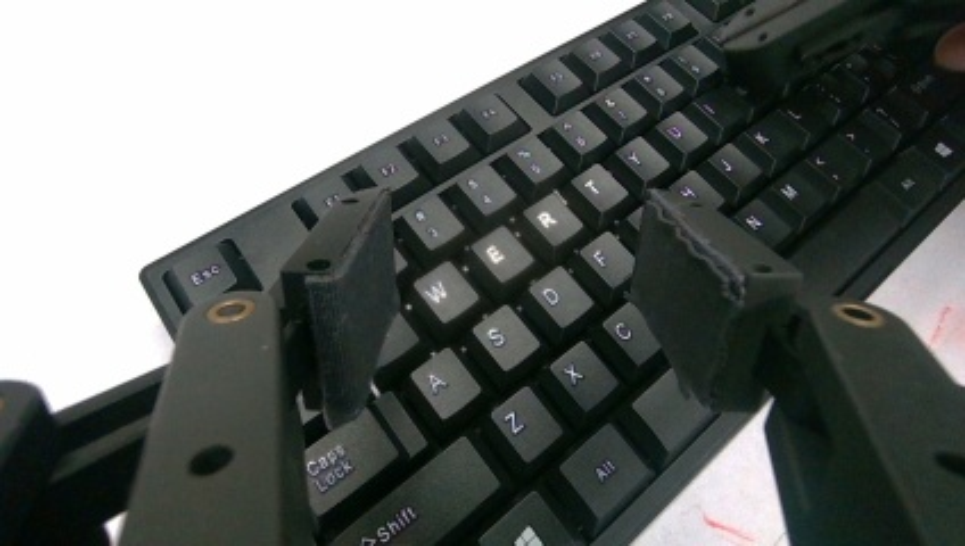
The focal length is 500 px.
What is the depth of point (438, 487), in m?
0.109
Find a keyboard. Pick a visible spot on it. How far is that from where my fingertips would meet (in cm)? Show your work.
Where the fingertips would meet: at (504, 251), depth ≈ 10.8 cm
Keyboard: at (526, 440), depth ≈ 11.5 cm
Forward = object depth - fingertip depth = 11.5 - 10.8 = 0.7 cm
Right of the fingertips ≈ 0.6 cm
Down from the fingertips ≈ 4.3 cm
Straight-line distance = √(forward² + right² + down²) = √(0.7² + 0.6² + 4.3²) = 4.4 cm
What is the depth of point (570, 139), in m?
0.153
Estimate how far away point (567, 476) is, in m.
0.112
